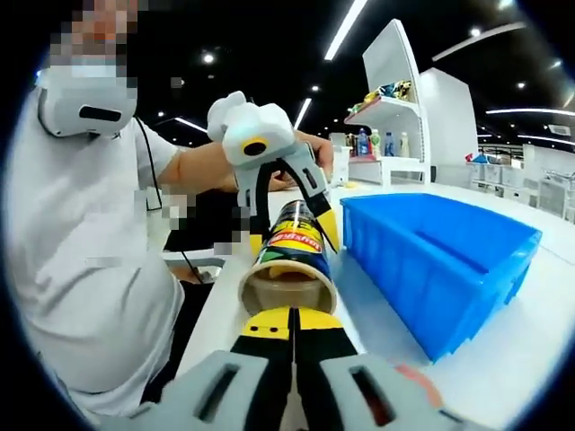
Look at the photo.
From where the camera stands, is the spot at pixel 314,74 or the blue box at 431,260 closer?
blue box at 431,260
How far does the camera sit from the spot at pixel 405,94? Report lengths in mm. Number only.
900
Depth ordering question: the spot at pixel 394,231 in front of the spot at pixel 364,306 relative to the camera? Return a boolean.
True
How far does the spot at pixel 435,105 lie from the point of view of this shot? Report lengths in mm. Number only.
1861
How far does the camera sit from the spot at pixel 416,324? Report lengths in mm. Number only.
100
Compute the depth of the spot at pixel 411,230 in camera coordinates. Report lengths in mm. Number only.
276
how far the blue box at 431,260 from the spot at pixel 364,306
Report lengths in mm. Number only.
87
